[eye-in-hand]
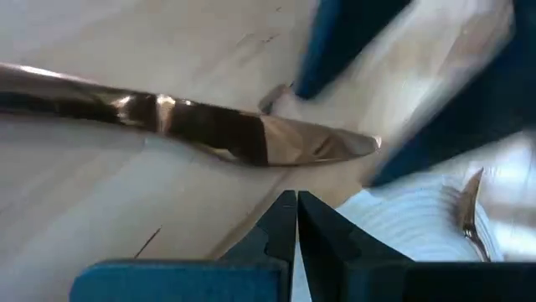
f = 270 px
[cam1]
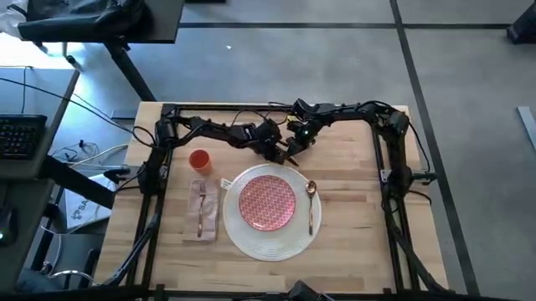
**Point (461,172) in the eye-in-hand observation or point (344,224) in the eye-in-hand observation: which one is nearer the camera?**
point (344,224) in the eye-in-hand observation

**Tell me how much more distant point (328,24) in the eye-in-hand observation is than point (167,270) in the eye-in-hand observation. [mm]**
54 millimeters

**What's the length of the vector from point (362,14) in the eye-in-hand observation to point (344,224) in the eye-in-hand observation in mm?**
67 millimeters

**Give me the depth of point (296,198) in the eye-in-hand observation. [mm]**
96 millimeters

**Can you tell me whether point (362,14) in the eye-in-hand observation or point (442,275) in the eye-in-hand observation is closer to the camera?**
point (442,275) in the eye-in-hand observation

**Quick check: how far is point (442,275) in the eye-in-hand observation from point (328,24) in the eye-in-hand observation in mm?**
79 millimeters

